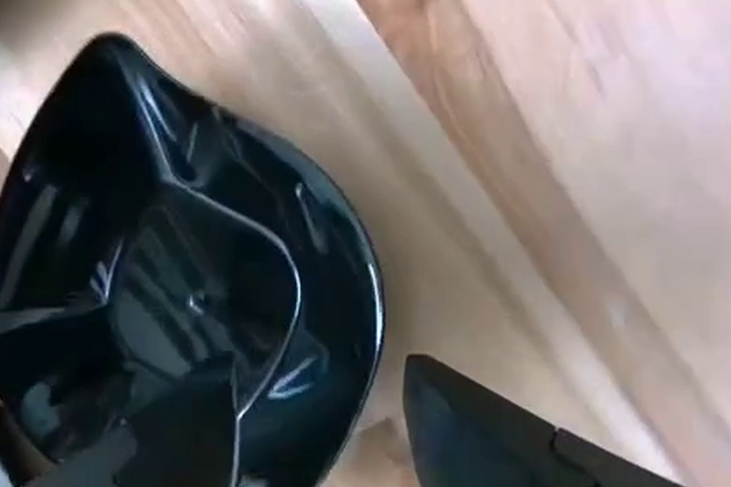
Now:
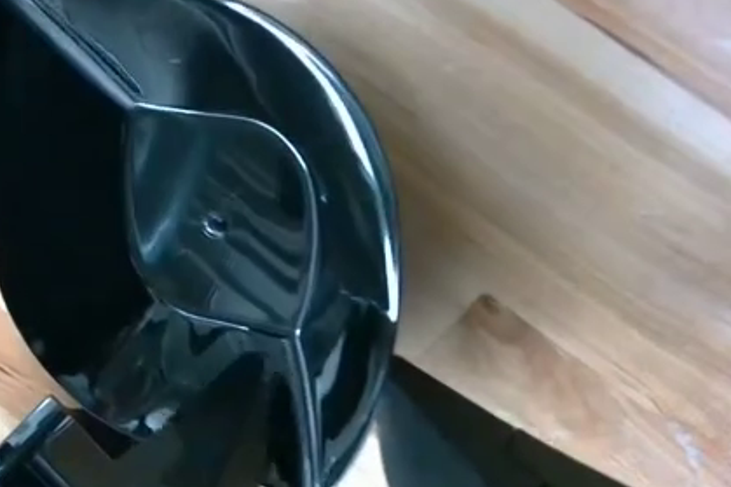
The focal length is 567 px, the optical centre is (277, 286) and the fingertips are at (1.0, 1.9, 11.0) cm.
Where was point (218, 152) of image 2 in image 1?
[227, 245]
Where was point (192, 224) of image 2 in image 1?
[178, 294]
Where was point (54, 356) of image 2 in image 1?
[15, 366]
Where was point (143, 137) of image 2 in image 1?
[167, 207]
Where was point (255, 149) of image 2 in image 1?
[260, 255]
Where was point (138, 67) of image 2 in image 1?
[193, 159]
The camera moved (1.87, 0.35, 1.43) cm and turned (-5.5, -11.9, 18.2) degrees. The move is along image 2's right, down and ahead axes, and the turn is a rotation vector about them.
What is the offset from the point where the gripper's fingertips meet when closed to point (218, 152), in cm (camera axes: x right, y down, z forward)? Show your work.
Same point in image 1: (227, 245)
Lens distortion: small
With the camera's turn undone = (227, 245) rotated by (5.5, 11.9, -18.2) degrees = (324, 190)
Shift in x = 324 - 218 = 106 px
Pixels from centre = 324 - 277 = 47 px
Depth = (focal length · move right - pixels from centre · move ahead) / shift = (567 · 1.87 - 47 · 1.43) / 106 = (1060.29 - 67.21) / 106 = 993.08 / 106 = 9.4 cm
Right of the camera = (x - centre x) · depth / focal length = (218 - 277) · 9.4 / 567 = -1.0 cm
Down from the camera = (y - centre y) · depth / focal length = (152 - 286) · 9.4 / 567 = -2.2 cm
Offset = (right, down, depth) - fingertips = (-1.0, -2.2, 9.4) - (1.0, 1.9, 11.0) = (-2.0, -4.1, -1.6) cm
Between the fingers? no
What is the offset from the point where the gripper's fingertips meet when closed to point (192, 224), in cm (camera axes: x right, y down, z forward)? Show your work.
Same point in image 1: (178, 294)
Lens distortion: small
With the camera's turn undone = (178, 294) rotated by (5.5, 11.9, -18.2) degrees = (294, 252)
Shift in x = 294 - 192 = 102 px
Pixels from centre = 294 - 277 = 17 px
Depth = (focal length · move right - pixels from centre · move ahead) / shift = (567 · 1.87 - 17 · 1.43) / 102 = (1060.29 - 24.31) / 102 = 1035.98 / 102 = 10.2 cm
Right of the camera = (x - centre x) · depth / focal length = (192 - 277) · 10.2 / 567 = -1.5 cm
Down from the camera = (y - centre y) · depth / focal length = (224 - 286) · 10.2 / 567 = -1.1 cm
Offset = (right, down, depth) - fingertips = (-1.5, -1.1, 10.2) - (1.0, 1.9, 11.0) = (-2.5, -3.0, -0.8) cm
Between the fingers? no
